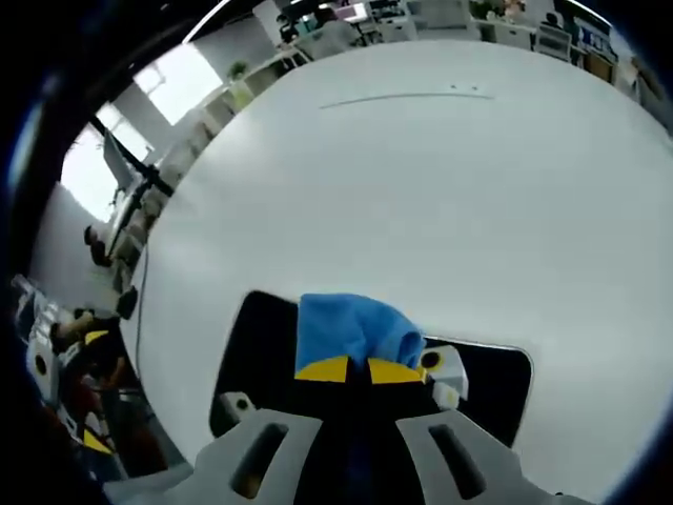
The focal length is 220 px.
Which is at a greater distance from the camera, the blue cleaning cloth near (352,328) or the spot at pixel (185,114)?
the spot at pixel (185,114)
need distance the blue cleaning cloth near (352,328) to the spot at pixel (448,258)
roughly 3 inches
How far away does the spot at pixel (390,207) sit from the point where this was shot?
roughly 7 inches
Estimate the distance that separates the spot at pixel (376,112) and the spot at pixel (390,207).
roughly 7 inches
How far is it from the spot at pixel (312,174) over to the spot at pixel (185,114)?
roughly 199 inches
